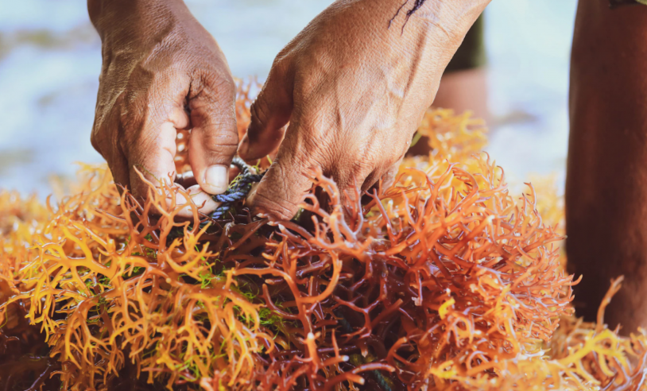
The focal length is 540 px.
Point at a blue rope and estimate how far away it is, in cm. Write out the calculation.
Position in the image: (236, 189)
Edge pixels: (215, 218), (249, 169)
Size in the image = sqrt((249 - 215)^2 + (218 - 169)^2) = 60 px
Real size ≈ 3.4 cm
Distance from the camera = focal length * real size / size in the image = 540 * 3.4 / 60 = 30.6 cm
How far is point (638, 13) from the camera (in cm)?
33.2
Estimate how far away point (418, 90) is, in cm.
29.4
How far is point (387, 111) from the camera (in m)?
0.287
